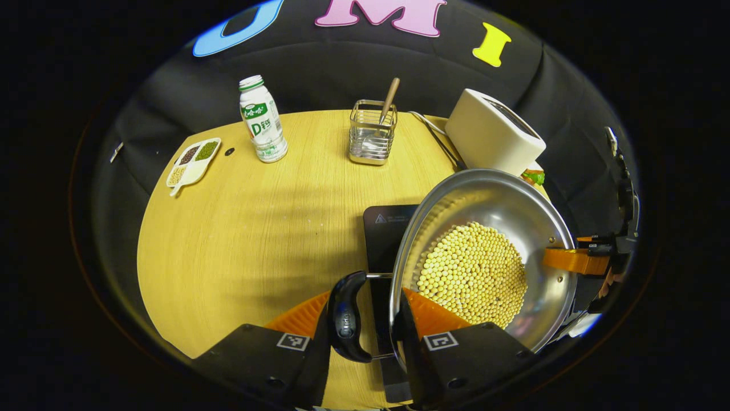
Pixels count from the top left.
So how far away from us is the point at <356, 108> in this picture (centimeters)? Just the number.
29.4
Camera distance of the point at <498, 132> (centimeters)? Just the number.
22.7
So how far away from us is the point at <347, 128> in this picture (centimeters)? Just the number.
39.1
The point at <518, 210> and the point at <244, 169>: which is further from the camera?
point at <244, 169>
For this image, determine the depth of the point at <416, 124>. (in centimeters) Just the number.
43.1
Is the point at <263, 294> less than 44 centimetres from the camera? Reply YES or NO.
YES
